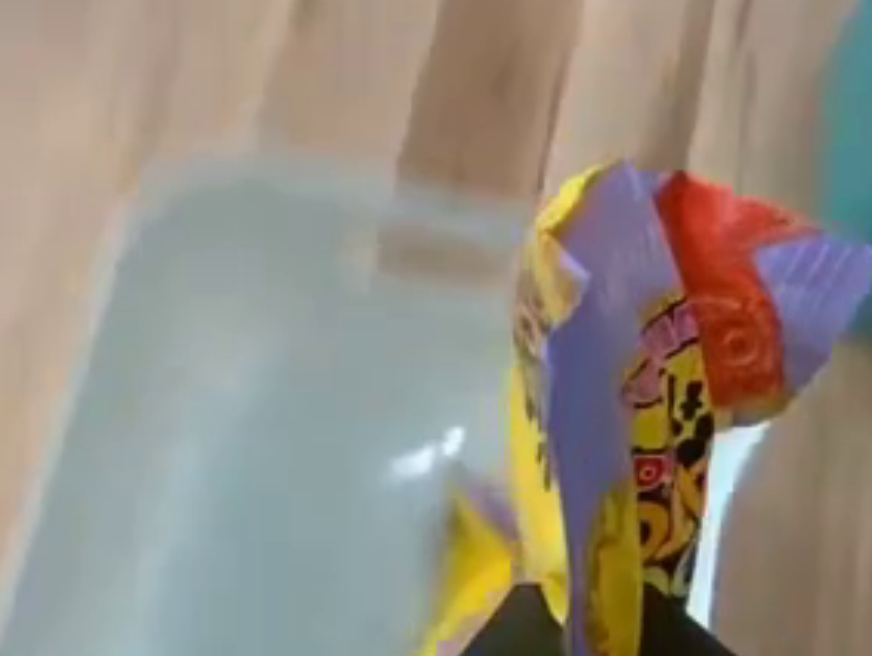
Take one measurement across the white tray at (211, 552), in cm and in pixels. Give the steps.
Physical size ≈ 10.3 cm
Edge pixels: (53, 457), (435, 582)
Size in the image = √((435 - 53)² + (582 - 457)²) = 402 px
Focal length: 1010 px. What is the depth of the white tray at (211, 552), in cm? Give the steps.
Distance = focal length · physical size / size in the image = 1010 · 10.3 / 402 = 25.9 cm
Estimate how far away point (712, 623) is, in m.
0.278
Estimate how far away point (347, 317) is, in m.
0.281
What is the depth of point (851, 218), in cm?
28.6
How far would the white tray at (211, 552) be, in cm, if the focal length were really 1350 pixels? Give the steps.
Distance = focal length · physical size / size in the image = 1350 · 10.3 / 402 = 34.6 cm
